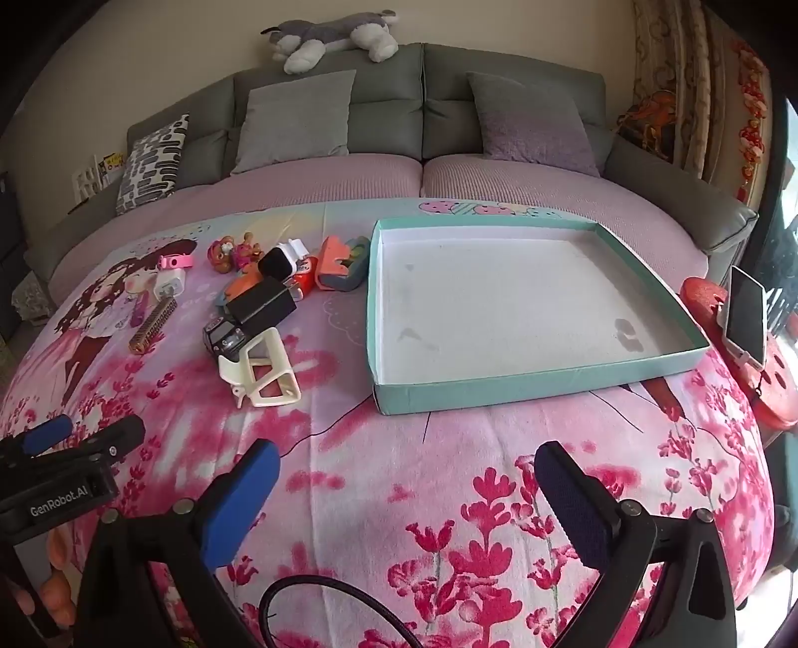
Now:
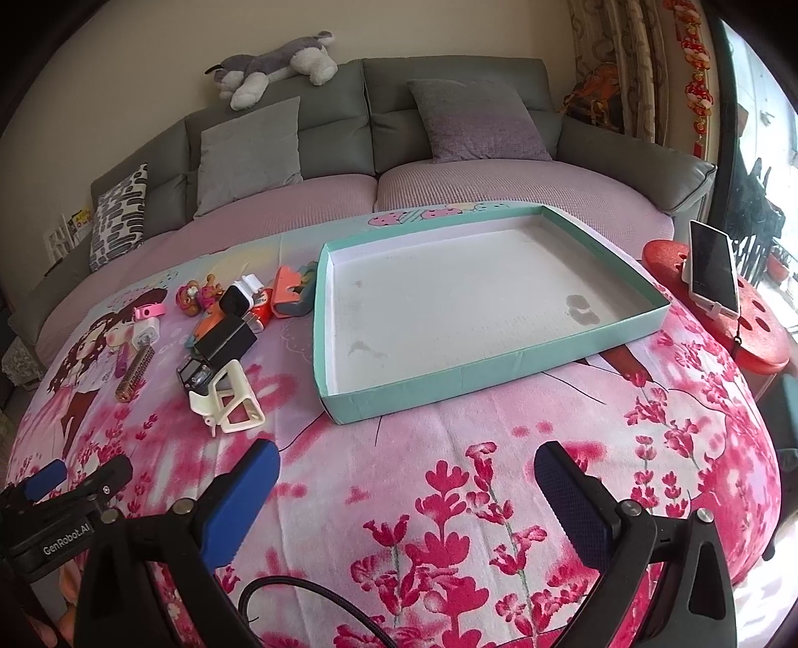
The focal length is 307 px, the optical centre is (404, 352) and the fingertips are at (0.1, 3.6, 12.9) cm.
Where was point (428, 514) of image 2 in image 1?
[473, 521]
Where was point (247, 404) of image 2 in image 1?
[283, 378]
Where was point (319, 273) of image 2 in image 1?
[372, 251]
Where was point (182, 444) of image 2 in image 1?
[201, 411]
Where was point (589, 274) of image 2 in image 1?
[637, 301]
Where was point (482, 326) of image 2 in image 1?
[535, 334]
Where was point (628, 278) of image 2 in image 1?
[672, 312]
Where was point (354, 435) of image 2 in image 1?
[400, 428]
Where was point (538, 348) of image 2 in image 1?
[593, 368]
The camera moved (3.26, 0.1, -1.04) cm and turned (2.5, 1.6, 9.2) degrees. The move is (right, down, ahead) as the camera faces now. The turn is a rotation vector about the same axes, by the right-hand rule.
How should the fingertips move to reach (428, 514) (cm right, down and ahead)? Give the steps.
Same point in image 1: (473, 521)
Lens distortion: too large to triangulate
Depth by eye ≈ 14.4 cm
Right of the camera ≈ 1.3 cm
Down from the camera ≈ 8.4 cm
From the fingertips = (right, down, depth) - fingertips = (1.3, 8.4, 14.4) - (0.1, 3.6, 12.9) = (1.2, 4.8, 1.5) cm
Would the fingertips close on that exact spot? no
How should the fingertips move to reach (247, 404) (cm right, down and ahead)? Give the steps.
Same point in image 1: (283, 378)
Lens distortion: too large to triangulate
Depth by eye ≈ 19.8 cm
Right of the camera ≈ -11.3 cm
Down from the camera ≈ 3.8 cm
From the fingertips = (right, down, depth) - fingertips = (-11.3, 3.8, 19.8) - (0.1, 3.6, 12.9) = (-11.4, 0.2, 6.9) cm
Would the fingertips close on that exact spot? no
